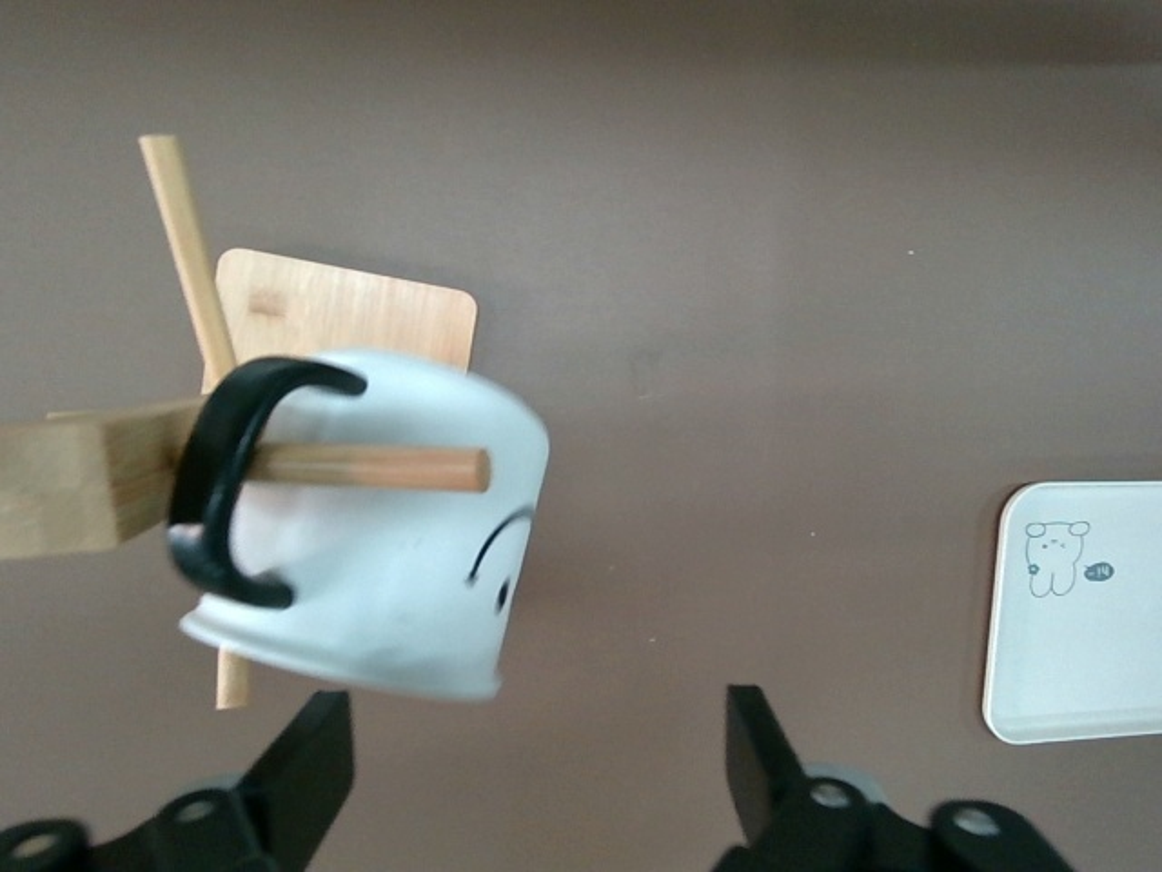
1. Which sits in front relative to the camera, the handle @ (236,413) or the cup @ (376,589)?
handle
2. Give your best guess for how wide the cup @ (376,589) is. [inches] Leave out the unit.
3.6
